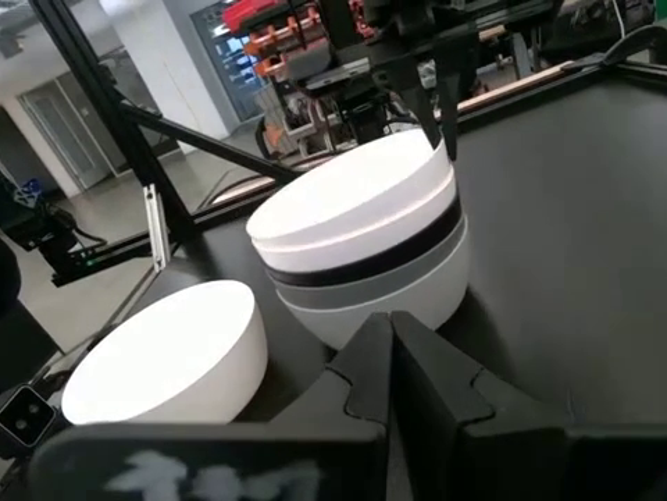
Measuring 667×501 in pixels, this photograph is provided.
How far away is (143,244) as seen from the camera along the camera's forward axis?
0.796m

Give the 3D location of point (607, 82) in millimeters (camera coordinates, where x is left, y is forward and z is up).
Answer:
(-390, 628, 238)

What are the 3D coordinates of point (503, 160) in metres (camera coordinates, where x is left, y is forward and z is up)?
(-0.205, 0.537, 0.108)

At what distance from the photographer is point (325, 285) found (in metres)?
0.280

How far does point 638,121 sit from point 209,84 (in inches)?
198.54

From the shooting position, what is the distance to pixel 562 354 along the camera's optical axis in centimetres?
26.8

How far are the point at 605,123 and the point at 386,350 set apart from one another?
56.0cm

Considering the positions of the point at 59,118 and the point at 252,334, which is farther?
the point at 59,118

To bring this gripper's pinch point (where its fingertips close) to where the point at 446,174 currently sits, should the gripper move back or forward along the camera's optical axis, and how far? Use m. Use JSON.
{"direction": "forward", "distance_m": 0.177}

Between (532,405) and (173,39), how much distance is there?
544.0 cm

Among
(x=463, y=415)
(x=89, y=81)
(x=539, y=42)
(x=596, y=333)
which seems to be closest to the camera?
(x=463, y=415)

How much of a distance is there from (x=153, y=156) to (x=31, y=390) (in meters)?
0.415

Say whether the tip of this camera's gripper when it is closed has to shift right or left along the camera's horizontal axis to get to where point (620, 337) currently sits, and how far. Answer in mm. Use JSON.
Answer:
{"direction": "right", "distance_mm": 157}

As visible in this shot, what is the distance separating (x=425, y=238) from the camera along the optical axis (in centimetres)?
27.2

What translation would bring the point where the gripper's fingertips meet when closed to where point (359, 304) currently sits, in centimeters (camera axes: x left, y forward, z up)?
(-0.3, 17.3, -1.4)

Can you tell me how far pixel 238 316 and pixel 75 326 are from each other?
3.100 meters

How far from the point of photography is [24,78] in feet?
14.936

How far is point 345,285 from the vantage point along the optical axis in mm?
276

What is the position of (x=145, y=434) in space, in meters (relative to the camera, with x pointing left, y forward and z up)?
(0.015, 0.035, -0.014)

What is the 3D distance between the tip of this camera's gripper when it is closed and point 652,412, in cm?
19.1

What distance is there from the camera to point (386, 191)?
0.838 feet

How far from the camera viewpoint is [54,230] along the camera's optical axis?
2.586 ft

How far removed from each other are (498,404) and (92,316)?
11.094 ft

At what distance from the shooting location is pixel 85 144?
15.801ft

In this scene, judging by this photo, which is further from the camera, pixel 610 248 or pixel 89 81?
pixel 89 81

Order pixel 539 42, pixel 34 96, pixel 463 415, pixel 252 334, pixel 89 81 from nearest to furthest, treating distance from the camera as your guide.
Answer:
pixel 463 415 < pixel 252 334 < pixel 89 81 < pixel 539 42 < pixel 34 96

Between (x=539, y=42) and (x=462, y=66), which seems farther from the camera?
(x=539, y=42)
